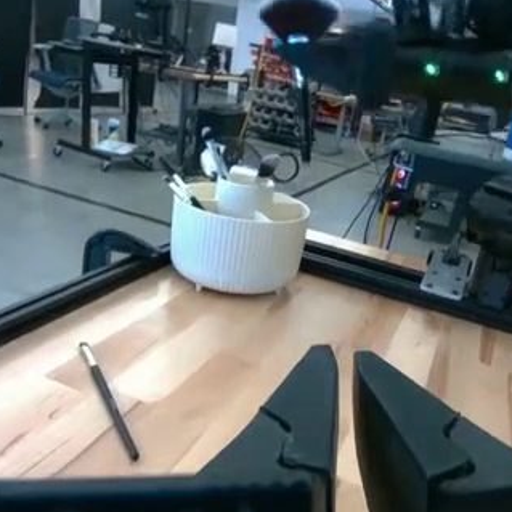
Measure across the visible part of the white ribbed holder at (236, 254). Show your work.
Physical size ≈ 14.0 cm
Edge pixels: (172, 230), (302, 251)
Apparent size = sqrt((302 - 172)^2 + (251 - 230)^2) = 132 px
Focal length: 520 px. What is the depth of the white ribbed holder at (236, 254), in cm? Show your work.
Distance = focal length * physical size / apparent size = 520 * 14.0 / 132 = 55.2 cm
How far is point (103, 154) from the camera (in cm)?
421.9
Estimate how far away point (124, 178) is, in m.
4.02
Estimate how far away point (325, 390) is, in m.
0.08
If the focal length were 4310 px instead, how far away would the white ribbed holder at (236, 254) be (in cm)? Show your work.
Distance = focal length * physical size / apparent size = 4310 * 14.0 / 132 = 457.1 cm
